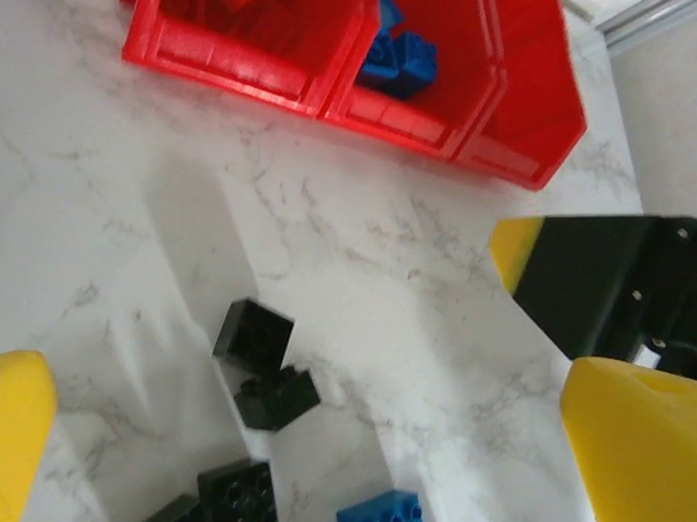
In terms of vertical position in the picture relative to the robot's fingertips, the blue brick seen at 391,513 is further down.
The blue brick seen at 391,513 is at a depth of 28 centimetres.
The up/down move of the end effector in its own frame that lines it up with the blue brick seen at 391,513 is 21 centimetres down.
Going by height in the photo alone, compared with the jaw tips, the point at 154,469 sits lower.
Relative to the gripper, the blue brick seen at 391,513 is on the right.
